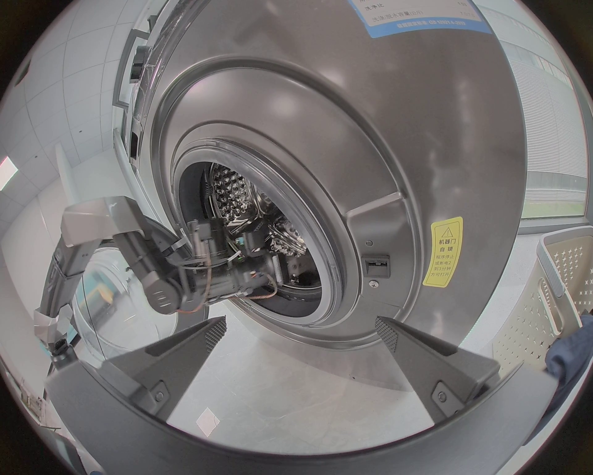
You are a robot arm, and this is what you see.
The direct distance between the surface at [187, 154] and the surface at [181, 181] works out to 2.7 inches.
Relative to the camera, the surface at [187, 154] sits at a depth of 5.9 inches.
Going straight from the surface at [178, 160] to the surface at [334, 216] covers 8.2 inches.
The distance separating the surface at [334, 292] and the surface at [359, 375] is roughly 12.5 inches.
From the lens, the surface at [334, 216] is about 4.5 inches away.
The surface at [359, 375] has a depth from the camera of 11.4 inches.
